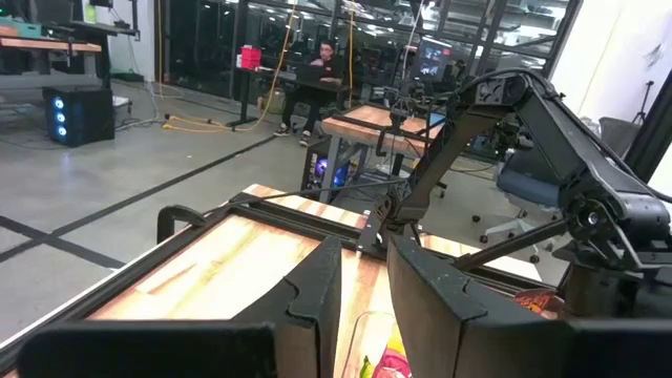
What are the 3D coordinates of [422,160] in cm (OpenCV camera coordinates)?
(15.0, -5.7, 60.5)

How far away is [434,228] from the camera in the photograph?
292.7 centimetres

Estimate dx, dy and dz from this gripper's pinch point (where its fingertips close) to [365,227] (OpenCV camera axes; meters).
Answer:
(0.055, 0.063, 0.689)

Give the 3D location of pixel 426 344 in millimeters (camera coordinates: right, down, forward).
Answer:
(19, 33, 73)

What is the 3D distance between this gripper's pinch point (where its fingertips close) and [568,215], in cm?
31.7

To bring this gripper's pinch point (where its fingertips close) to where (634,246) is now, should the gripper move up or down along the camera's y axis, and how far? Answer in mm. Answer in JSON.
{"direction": "down", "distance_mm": 31}

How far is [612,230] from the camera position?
301 mm

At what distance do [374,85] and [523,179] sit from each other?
240.5cm

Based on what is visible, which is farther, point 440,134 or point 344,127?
point 344,127

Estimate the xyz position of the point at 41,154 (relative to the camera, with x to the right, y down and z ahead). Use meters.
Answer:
(-2.572, -0.323, 2.913)

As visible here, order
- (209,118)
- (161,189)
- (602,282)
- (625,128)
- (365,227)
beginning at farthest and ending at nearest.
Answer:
(209,118) → (625,128) → (161,189) → (365,227) → (602,282)

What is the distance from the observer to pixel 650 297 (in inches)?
11.04

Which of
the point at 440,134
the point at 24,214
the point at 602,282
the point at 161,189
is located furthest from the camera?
the point at 161,189

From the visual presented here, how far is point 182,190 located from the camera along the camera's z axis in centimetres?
279.4

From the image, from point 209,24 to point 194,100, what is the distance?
1.180 m

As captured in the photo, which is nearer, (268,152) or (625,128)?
(625,128)

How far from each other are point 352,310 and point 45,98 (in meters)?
3.854

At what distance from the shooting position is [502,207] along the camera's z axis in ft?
12.125

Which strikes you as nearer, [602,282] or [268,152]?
[602,282]

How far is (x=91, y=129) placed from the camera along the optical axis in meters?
3.321

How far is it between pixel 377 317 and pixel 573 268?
325 millimetres

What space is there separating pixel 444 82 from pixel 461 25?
1.419m

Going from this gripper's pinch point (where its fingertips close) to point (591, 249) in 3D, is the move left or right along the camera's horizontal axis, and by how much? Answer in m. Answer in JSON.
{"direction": "right", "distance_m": 0.225}

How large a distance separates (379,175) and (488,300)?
321.8cm

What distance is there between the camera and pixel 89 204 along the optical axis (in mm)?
2354

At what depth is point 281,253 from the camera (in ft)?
2.288

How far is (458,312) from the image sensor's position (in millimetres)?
60
